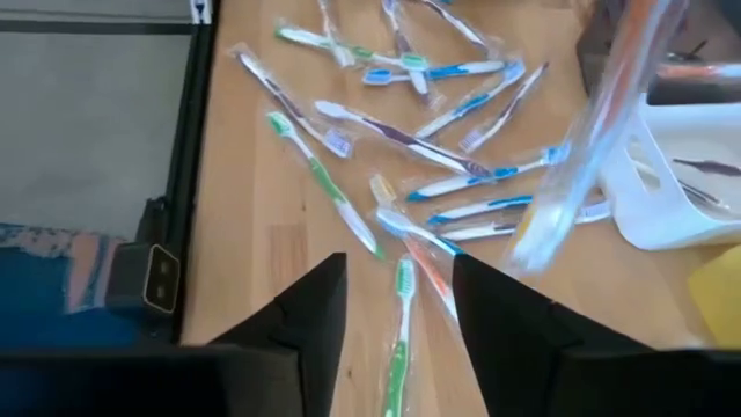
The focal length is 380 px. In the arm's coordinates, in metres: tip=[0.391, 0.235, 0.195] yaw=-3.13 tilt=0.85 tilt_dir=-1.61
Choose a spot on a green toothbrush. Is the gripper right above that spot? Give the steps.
Green toothbrush: pixel (400, 361)
Where the gripper would land: (365, 354)
Gap right in the picture: about 0.027 m
Gap up in the picture: about -0.005 m
Picture right, in the arm's axes = (cos(yaw), sin(yaw)) = (cos(-3.13), sin(-3.13)) = (-1.000, -0.012)
Picture up, in the arm's axes = (-sin(yaw), cos(yaw)) = (0.012, -1.000)
Move = gap right * picture right + gap up * picture up = 0.027 * (-1.000, -0.012) + (-0.005) * (0.012, -1.000) = (-0.027, 0.005) m
Goal = tip + move = (0.391, 0.235) + (-0.027, 0.005) = (0.364, 0.240) m
Length of the move = sqrt((-0.027)^2 + 0.005^2) = 0.027 m
Lined up (within 0.02 m)? 0.027 >= 0.02, so no
